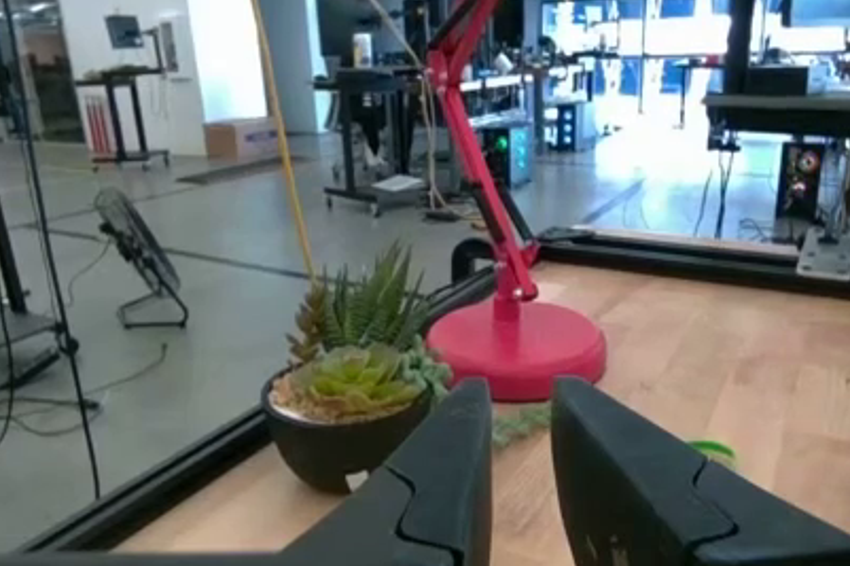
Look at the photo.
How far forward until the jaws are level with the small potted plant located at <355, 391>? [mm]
~235 mm.
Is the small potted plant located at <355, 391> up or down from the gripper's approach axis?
Down.
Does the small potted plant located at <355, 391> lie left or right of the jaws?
Left.
